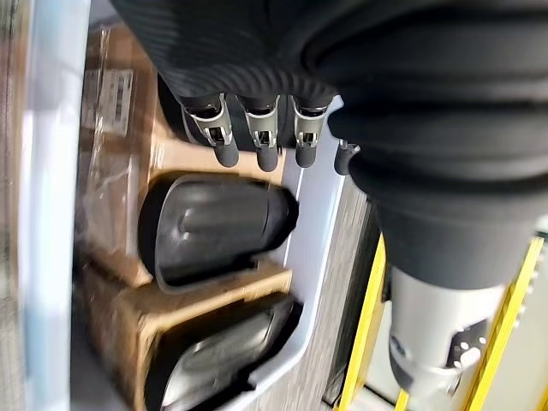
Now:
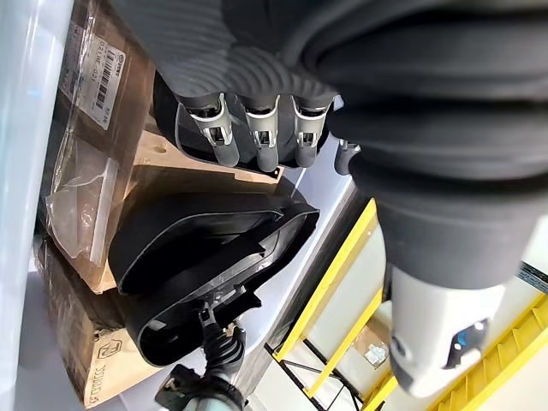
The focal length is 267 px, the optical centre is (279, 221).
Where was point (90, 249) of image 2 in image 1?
[125, 244]
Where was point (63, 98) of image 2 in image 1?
[87, 131]
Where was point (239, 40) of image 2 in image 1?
on the gripper
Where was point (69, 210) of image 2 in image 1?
[103, 214]
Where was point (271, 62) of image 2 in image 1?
on the gripper
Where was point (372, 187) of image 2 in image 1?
on the gripper
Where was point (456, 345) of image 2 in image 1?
on the gripper
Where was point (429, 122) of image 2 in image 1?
on the gripper
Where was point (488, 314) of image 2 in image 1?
on the gripper
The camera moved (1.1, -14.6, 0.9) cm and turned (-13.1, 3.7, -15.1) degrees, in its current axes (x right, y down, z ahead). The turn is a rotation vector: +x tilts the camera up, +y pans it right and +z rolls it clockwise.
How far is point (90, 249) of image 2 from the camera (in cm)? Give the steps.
In image 1: (125, 244)
Lens distortion: small
With the camera's turn undone = (125, 244) rotated by (13.1, -3.7, 15.1) degrees = (105, 137)
Disparity in y = 137 - 249 = -112 px
Pixels from centre = 137 - 221 = -84 px
Depth = (focal length × move down - pixels from centre × move ahead) / disparity = (267 × (-14.6) - (-84) × 0.9) / (-112) = (-3898.2 - (-75.6)) / (-112) = -3822.6 / (-112) = 34.1 cm
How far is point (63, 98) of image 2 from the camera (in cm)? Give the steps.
In image 1: (87, 131)
Lens distortion: small
With the camera's turn undone = (87, 131) rotated by (13.1, -3.7, 15.1) degrees = (75, -13)
Disparity in y = -13 - 98 = -111 px
Pixels from centre = -13 - 221 = -234 px
Depth = (focal length × move down - pixels from centre × move ahead) / disparity = (267 × (-14.6) - (-234) × 0.9) / (-111) = (-3898.2 - (-210.6)) / (-111) = -3687.6 / (-111) = 33.2 cm
